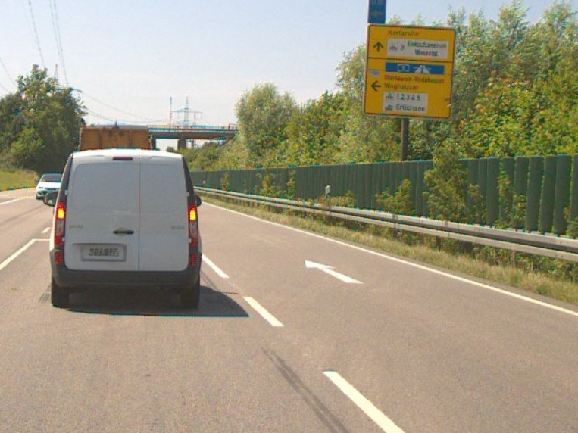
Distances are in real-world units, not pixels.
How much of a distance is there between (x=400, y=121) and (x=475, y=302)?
25635 millimetres

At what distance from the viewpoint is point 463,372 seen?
1014cm

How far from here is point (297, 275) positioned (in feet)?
63.6

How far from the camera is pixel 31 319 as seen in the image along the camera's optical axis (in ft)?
41.7

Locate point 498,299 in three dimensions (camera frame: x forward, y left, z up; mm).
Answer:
(16485, -2700, -1020)

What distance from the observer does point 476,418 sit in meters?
8.12

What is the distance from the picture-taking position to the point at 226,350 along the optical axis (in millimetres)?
10968

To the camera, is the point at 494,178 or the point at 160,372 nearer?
the point at 160,372

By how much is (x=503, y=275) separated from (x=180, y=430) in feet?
43.2

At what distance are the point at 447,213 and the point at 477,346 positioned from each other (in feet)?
47.9

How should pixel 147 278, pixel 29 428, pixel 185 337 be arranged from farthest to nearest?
1. pixel 147 278
2. pixel 185 337
3. pixel 29 428

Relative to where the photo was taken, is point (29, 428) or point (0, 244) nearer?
point (29, 428)

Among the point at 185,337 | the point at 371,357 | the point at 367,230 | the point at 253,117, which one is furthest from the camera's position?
the point at 253,117

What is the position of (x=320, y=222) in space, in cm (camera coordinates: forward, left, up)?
(3856, -94, -19)

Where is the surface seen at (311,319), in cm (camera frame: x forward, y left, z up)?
(1338, -23, -106)

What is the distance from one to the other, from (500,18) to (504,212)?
1394cm

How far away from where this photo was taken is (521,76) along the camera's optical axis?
32724 millimetres

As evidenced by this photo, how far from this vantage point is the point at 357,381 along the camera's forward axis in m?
9.51

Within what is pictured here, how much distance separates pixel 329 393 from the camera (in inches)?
352

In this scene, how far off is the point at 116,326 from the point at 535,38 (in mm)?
24798

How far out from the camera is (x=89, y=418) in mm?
7603

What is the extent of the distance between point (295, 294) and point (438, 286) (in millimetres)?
2720

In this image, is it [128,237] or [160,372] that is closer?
[160,372]
